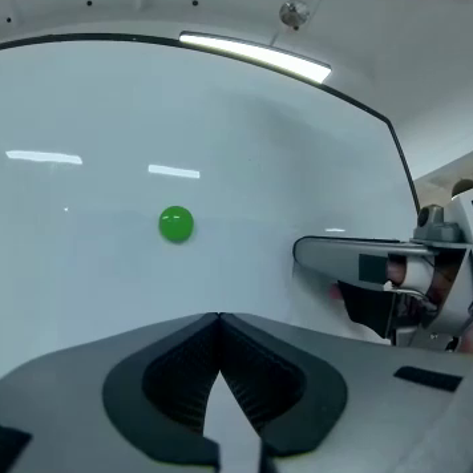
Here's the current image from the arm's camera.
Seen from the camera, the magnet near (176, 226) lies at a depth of 16.7 centimeters.
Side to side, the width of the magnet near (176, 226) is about 2.9 centimeters.
